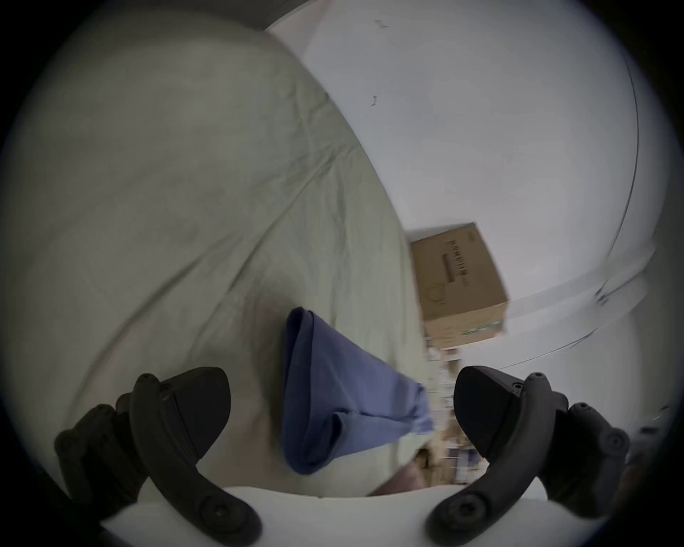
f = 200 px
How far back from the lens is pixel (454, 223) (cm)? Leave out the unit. 115.9
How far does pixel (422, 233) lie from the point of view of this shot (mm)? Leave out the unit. 1263
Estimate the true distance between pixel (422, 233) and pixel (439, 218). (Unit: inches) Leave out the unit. 6.2
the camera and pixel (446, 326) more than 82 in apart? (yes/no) No
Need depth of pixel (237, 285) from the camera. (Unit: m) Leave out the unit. 0.135
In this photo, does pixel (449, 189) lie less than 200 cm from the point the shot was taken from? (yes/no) Yes
